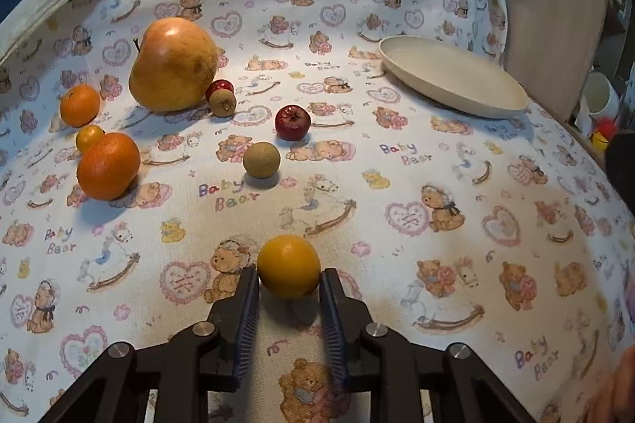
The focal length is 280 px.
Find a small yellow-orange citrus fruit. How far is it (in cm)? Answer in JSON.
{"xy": [288, 266], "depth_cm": 11.1}
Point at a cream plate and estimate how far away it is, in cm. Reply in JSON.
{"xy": [453, 78], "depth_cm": 28.3}
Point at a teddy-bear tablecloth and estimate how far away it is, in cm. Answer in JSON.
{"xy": [494, 181], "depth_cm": 17.6}
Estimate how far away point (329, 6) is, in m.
0.286
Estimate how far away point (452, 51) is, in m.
0.313
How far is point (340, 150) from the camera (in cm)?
20.0
